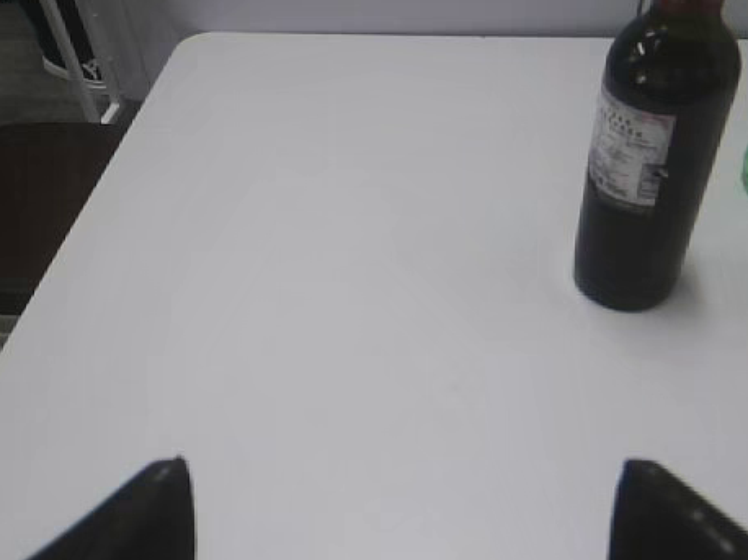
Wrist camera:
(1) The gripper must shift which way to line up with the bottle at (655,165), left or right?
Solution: right
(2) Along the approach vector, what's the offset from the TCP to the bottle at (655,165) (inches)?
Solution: 11.0
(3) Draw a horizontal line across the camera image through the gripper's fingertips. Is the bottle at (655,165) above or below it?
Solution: above
